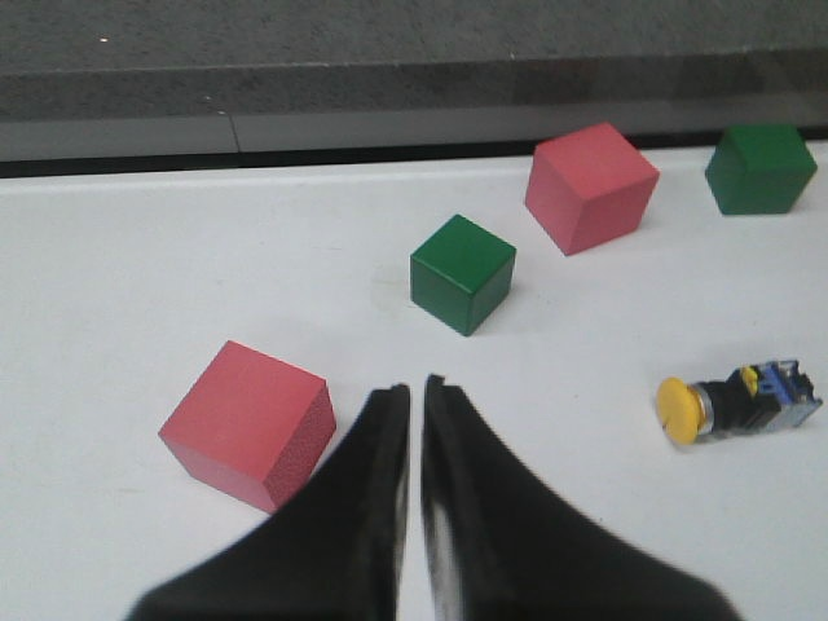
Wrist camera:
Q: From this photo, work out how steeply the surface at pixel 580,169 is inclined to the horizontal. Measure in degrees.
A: 1
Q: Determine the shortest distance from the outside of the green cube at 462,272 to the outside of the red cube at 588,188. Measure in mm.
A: 54
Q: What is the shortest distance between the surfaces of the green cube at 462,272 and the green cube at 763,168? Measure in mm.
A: 179
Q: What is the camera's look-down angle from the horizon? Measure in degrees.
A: 55
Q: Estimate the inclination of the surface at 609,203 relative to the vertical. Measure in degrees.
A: 0
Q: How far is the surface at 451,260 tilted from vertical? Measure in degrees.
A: 89
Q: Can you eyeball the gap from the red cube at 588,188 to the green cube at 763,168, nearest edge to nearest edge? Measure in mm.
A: 68
